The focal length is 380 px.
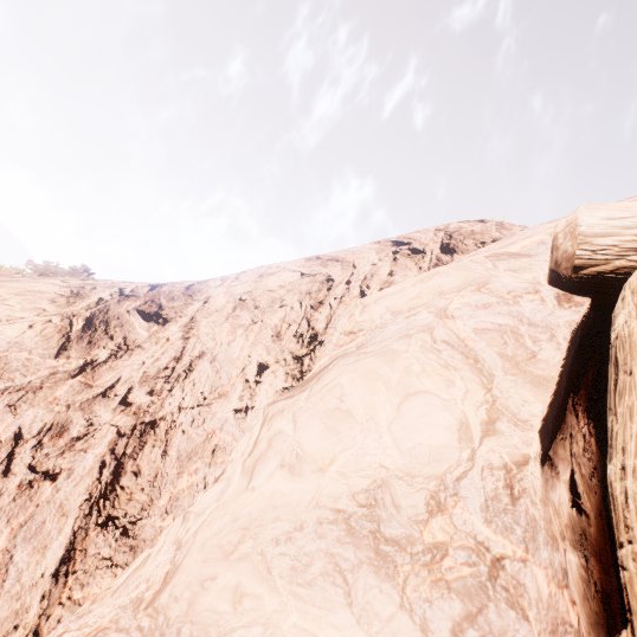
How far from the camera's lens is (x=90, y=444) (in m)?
1.85

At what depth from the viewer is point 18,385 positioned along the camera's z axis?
6.39 feet

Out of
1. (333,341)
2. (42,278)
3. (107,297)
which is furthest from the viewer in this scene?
(42,278)

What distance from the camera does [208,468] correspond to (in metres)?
1.98

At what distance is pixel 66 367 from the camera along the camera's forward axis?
2.22 meters

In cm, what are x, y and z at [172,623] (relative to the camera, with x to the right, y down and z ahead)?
(-28, 59, 69)

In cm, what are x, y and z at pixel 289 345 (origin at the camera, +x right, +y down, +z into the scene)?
(-21, 20, 276)

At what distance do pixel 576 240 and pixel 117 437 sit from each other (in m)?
2.32

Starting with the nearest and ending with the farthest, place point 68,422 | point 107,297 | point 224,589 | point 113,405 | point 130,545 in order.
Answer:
point 224,589 → point 130,545 → point 68,422 → point 113,405 → point 107,297

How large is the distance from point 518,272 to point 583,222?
36cm

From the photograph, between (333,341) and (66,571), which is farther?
(333,341)

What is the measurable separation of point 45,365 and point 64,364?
0.10 metres

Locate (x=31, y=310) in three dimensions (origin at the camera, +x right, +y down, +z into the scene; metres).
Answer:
(-1.92, -0.04, 2.49)

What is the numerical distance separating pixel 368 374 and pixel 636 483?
0.70m

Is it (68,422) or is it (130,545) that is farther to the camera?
(68,422)

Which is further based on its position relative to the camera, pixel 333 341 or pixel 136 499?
pixel 333 341

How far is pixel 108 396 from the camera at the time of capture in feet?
7.04

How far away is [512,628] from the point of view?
62 cm

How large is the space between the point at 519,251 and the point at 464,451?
150cm

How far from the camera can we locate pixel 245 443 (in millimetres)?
1324

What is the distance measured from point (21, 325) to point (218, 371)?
1.24m

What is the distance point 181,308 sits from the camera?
3080 millimetres

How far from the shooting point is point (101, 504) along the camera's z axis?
1.65m
